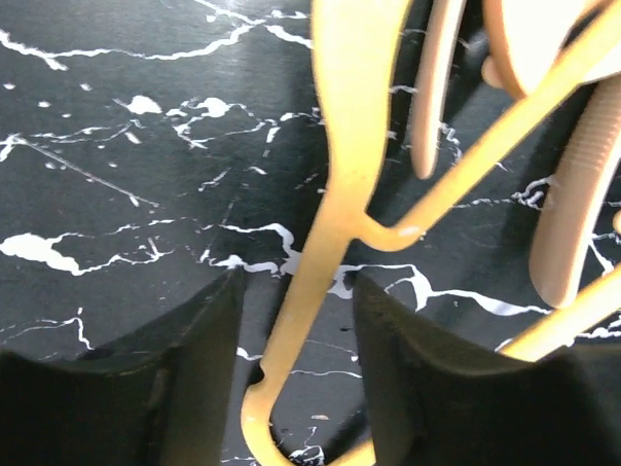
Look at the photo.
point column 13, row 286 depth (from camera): 14.9 centimetres
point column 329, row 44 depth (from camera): 9.4 centimetres
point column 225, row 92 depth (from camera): 12.2 centimetres
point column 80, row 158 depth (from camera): 12.9 centimetres
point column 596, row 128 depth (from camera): 11.6 centimetres
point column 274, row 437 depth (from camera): 18.7 centimetres
